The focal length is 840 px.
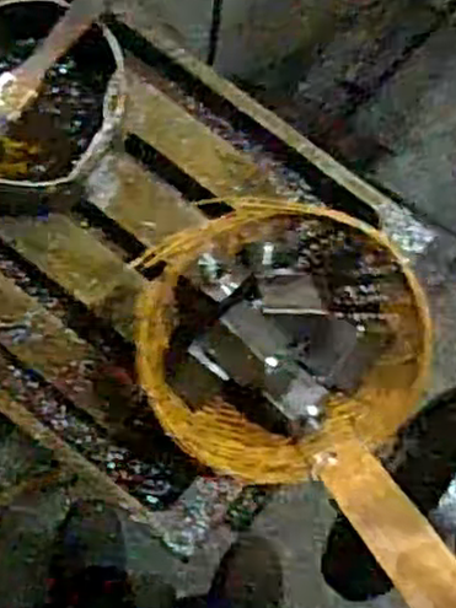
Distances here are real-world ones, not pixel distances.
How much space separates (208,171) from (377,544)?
234mm

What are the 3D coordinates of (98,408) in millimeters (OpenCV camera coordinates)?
(-77, 62, 496)

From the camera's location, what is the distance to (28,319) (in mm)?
493

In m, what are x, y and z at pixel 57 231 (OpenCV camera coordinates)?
(-0.101, -0.043, 0.486)

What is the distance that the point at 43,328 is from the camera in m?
0.495

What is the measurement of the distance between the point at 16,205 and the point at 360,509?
252 mm

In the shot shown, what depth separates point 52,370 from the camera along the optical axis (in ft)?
1.618

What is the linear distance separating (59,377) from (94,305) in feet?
0.157

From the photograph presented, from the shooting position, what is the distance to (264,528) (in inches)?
18.61

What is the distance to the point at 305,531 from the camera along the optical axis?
18.11 inches

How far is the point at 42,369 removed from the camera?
0.492m

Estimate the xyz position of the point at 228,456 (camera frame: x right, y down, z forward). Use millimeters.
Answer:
(-1, 77, 438)

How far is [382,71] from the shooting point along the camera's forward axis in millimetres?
1366

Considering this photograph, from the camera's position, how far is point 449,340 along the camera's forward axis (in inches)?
57.22

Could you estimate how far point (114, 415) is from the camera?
497 millimetres

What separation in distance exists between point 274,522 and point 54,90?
0.910 feet
